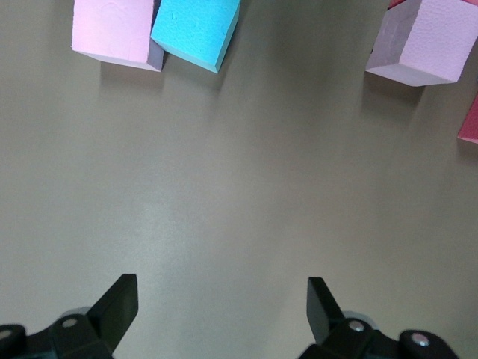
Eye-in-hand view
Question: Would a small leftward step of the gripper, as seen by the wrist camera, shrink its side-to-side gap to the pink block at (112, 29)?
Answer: yes

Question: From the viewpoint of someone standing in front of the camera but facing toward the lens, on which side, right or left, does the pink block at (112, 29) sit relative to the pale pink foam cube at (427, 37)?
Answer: right

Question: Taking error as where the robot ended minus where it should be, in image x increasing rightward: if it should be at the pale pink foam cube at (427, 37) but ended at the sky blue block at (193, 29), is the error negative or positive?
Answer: negative

